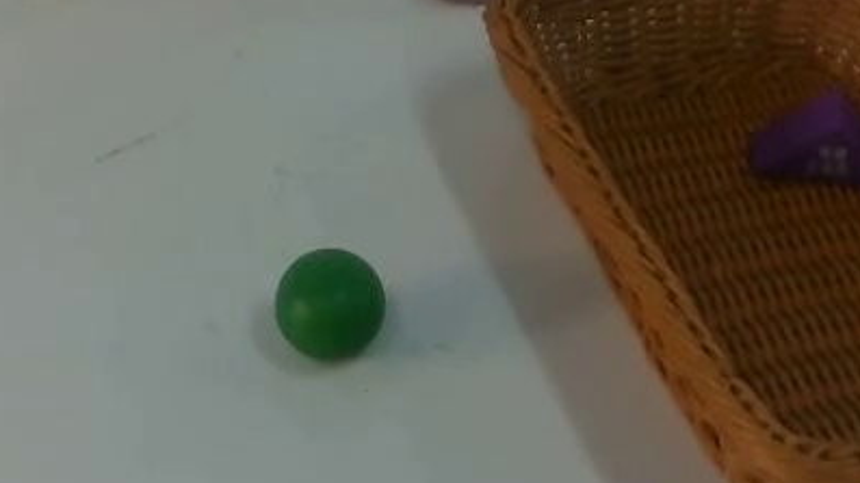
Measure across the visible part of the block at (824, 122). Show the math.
Physical size ≈ 4.0 cm
Endpoints: (819, 180), (827, 90)
Size in the image = √((827 − 819)² + (180 − 90)²) = 90 px
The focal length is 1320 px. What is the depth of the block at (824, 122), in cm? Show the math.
Distance from the camera = focal length × physical size ÷ size in the image = 1320 × 4.0 ÷ 90 = 58.7 cm
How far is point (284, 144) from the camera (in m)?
0.64
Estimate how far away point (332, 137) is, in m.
0.64
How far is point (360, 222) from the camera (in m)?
0.60
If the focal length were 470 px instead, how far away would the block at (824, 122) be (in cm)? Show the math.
Distance from the camera = focal length × physical size ÷ size in the image = 470 × 4.0 ÷ 90 = 20.9 cm
